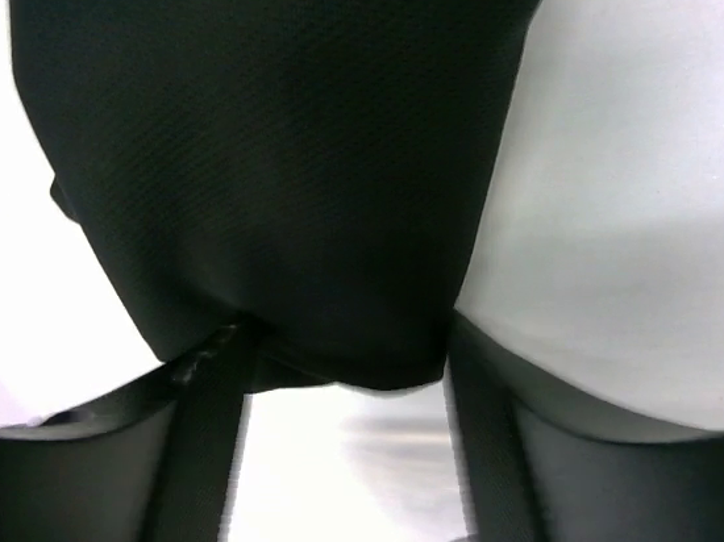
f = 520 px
<question>Who is nearer to the camera, pixel (395, 317) or the bunched black t-shirt at (278, 136)? Answer in JSON.</question>
<answer>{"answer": "bunched black t-shirt at (278, 136)"}</answer>
<question>Depth reading at pixel (246, 192) in cm? Roughly is fine. Answer in JSON.</question>
<answer>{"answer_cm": 11}</answer>
<question>What distance separates pixel (587, 371) from the camera in cm? Roughly is fine. Answer in JSON.</question>
<answer>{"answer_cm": 14}</answer>
<question>Which is nearer to us in this shot, pixel (433, 479) or pixel (116, 151)? Answer in JSON.</question>
<answer>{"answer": "pixel (116, 151)"}</answer>
